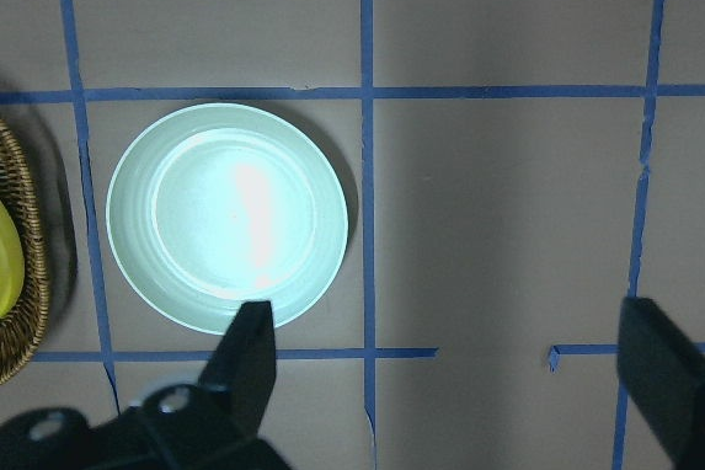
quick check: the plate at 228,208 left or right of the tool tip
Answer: left
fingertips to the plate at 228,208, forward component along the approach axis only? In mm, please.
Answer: 326
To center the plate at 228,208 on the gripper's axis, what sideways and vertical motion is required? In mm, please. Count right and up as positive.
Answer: (-169, -58)
